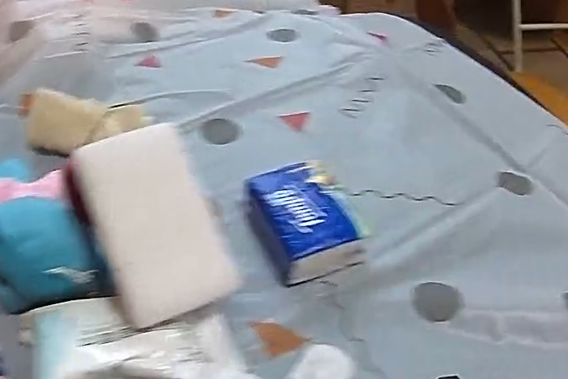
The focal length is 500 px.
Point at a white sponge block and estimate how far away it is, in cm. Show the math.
Pixel: (153, 224)
Endpoints: (117, 136), (190, 314)
Span in pixels = sqrt((190 - 117)^2 + (314 - 136)^2) = 192 px
True span: about 9.9 cm
Distance from the camera = focal length * true span / span in pixels = 500 * 9.9 / 192 = 25.8 cm
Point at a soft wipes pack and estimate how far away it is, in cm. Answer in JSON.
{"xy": [104, 354], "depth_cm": 23.2}
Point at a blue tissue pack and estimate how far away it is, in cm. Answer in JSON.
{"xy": [307, 224], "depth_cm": 28.8}
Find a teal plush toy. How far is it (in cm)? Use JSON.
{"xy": [39, 248], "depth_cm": 26.1}
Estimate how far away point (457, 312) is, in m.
0.27
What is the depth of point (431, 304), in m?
0.27
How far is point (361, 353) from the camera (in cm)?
25.8
